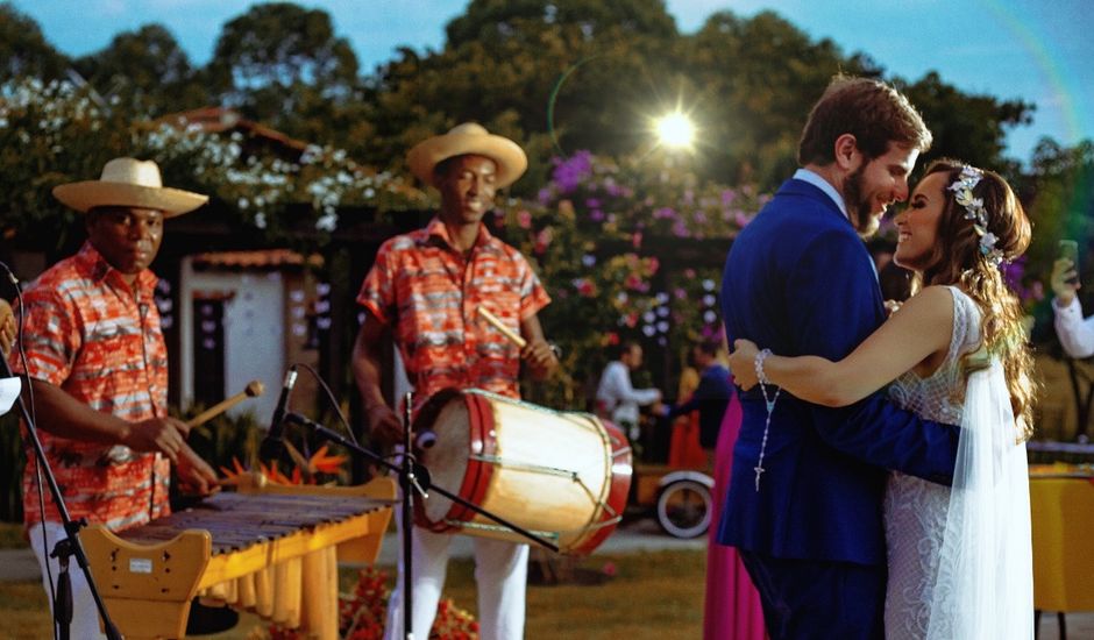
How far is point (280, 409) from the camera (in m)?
3.629
